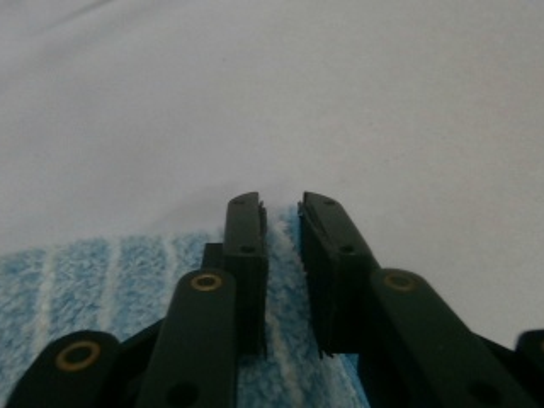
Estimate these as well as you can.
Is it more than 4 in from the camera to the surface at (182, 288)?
no
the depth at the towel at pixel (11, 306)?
3.1 in
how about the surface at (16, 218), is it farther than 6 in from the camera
no
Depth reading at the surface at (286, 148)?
5.2 in
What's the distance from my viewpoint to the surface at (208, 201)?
4.6 in
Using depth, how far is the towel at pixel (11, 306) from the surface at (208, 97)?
3.5 in
